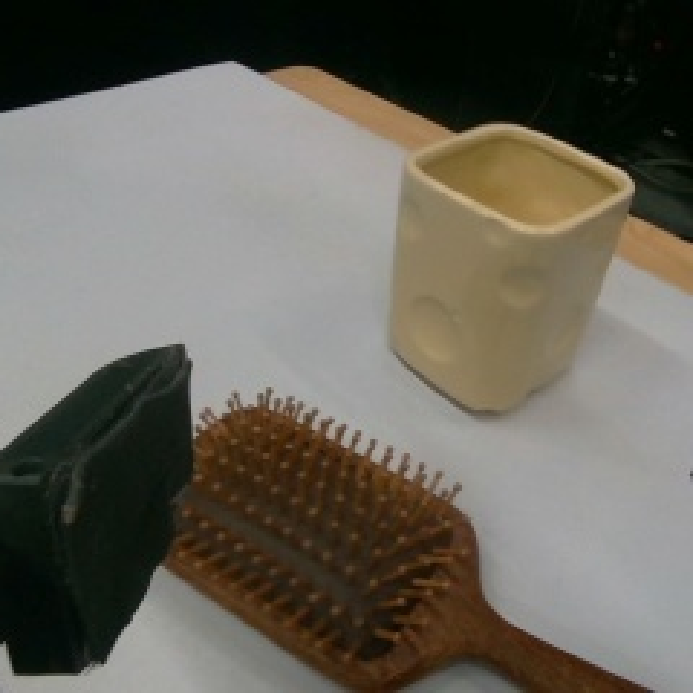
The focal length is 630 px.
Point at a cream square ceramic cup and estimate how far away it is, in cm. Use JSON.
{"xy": [477, 209], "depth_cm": 24.3}
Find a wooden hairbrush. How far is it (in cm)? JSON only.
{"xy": [327, 544], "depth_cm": 22.5}
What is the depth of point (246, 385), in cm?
31.5
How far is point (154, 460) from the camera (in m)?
0.08
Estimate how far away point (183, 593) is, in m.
0.24
